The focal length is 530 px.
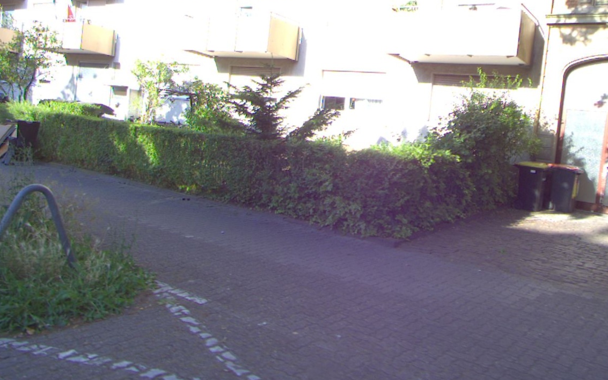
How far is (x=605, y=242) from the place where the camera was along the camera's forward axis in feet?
29.0

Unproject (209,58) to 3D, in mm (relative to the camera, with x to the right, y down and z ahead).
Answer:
(-3507, -4739, 20078)

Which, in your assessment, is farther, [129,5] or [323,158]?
[129,5]

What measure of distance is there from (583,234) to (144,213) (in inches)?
299

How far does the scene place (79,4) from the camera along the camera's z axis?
26.0 m

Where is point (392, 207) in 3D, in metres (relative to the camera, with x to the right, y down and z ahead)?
(1.27, 0.25, 7.48)

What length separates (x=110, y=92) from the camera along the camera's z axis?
79.6ft

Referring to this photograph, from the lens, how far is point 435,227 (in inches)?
335

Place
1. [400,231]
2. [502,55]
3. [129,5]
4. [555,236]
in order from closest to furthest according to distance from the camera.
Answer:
1. [400,231]
2. [555,236]
3. [502,55]
4. [129,5]

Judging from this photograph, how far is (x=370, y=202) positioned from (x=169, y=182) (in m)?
4.39

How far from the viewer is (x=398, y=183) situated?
7.37 metres

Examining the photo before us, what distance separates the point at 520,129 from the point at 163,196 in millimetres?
7560

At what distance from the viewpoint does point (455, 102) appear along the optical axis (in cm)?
1257

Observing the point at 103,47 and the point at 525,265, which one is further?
the point at 103,47

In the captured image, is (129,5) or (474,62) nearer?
(474,62)

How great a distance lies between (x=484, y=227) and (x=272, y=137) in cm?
408

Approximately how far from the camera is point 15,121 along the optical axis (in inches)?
528

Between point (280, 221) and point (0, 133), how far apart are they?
28.5 ft

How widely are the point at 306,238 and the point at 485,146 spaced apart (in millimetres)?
4822

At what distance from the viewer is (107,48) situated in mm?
23668

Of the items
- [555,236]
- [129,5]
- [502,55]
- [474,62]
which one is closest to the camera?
[555,236]

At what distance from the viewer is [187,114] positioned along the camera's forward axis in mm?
21174

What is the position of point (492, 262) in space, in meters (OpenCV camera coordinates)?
(2.41, 0.90, 6.60)
